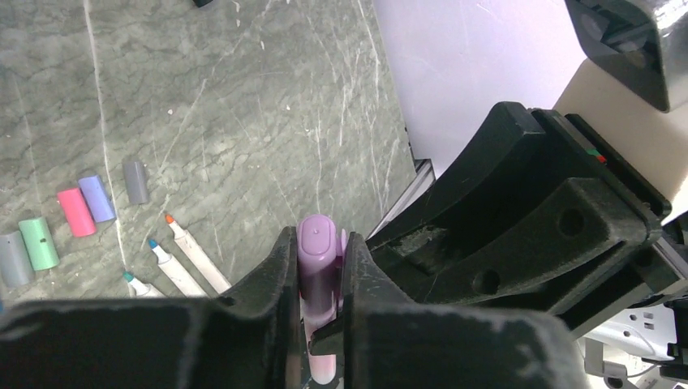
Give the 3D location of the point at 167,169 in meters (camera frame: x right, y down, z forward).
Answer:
(-0.138, -0.021, 0.274)

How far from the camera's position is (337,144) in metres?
0.453

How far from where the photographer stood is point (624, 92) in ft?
0.373

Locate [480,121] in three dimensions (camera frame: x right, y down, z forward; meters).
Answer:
(0.237, -0.129, 0.602)

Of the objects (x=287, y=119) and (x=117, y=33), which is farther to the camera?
(x=287, y=119)

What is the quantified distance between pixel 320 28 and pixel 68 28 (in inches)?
10.75

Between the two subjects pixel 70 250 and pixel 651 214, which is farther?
pixel 70 250

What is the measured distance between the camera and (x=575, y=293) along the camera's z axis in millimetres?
113

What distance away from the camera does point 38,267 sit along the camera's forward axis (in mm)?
202

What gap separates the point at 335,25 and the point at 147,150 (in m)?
0.303

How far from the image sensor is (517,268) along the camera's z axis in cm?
11.1

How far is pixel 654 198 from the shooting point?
10.2 centimetres

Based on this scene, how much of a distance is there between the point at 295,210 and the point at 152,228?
0.508ft

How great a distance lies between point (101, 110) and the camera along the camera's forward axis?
0.778 ft

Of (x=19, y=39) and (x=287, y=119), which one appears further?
(x=287, y=119)

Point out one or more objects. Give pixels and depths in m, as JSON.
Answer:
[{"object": "chunky pale purple cap", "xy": [319, 252], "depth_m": 0.113}]

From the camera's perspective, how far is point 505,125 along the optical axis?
0.126 metres

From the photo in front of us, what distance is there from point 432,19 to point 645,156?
0.528 m
